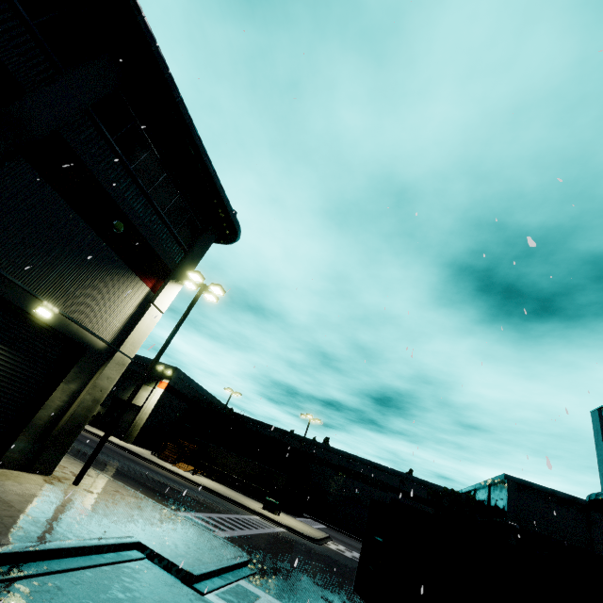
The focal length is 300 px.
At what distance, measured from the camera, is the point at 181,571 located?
8.18 m

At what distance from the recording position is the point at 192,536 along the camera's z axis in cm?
1139

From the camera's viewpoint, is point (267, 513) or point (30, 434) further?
point (267, 513)

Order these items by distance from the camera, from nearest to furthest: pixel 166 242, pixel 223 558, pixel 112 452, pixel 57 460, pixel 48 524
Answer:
pixel 48 524 < pixel 223 558 < pixel 57 460 < pixel 166 242 < pixel 112 452

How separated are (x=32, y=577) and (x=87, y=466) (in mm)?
6999

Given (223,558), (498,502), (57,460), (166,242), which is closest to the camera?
(223,558)

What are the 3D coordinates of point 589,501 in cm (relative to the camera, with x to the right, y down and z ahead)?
(1869, 1300, 1958)

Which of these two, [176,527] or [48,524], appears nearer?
[48,524]

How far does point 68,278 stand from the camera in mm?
10844

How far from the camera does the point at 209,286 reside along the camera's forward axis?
1592cm

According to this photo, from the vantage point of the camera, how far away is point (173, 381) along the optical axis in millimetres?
43875

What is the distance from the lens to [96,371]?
40.9 feet

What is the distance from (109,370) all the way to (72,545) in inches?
282

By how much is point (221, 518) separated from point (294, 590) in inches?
356

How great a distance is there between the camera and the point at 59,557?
6.55 meters

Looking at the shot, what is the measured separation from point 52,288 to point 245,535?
15.8 meters

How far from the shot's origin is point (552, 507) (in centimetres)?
4416

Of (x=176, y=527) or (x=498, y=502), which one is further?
(x=498, y=502)

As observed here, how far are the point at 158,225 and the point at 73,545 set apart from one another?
1169cm

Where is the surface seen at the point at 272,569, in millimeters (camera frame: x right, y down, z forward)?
(-1207, 11259, 12664)

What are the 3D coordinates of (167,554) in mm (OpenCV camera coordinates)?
(-3869, 7289, 8688)

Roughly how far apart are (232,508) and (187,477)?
25.9ft

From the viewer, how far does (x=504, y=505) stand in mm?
47062
